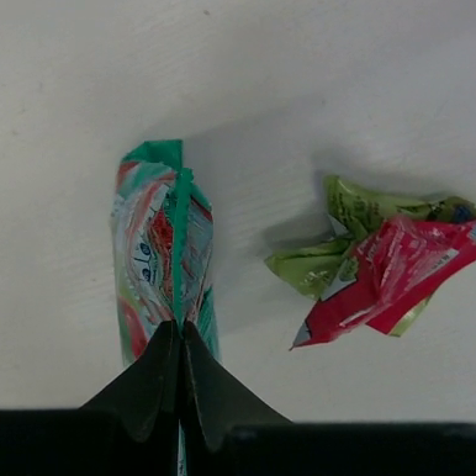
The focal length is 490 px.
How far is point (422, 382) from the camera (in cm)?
30.4
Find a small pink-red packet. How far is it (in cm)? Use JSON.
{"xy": [400, 265], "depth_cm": 20.5}
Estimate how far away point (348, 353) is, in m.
0.30
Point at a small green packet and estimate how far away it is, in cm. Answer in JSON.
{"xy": [359, 210], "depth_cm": 23.8}
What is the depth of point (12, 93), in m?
0.25
